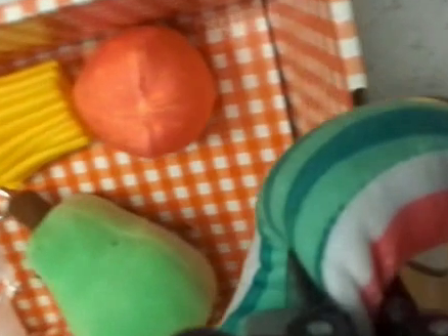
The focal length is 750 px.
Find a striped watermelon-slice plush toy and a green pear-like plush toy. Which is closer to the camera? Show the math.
Striped watermelon-slice plush toy: pixel (383, 161), depth: about 13.8 cm
Green pear-like plush toy: pixel (123, 285), depth: about 29.3 cm
Compare the depths: 13.8 < 29.3
Closer: striped watermelon-slice plush toy
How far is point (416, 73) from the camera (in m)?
0.310
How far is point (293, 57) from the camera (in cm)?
27.7
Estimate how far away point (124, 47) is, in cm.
27.1
